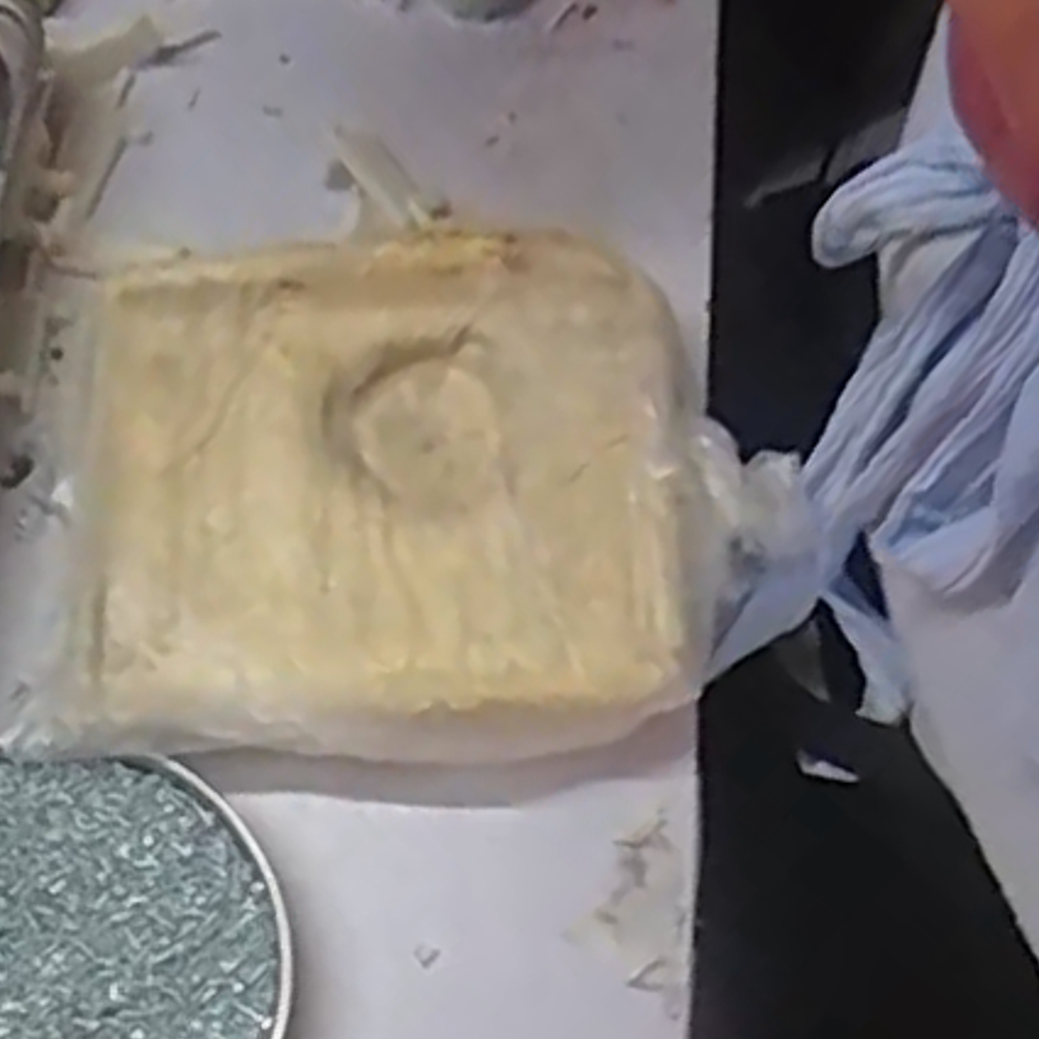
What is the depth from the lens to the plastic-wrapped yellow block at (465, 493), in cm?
43.6
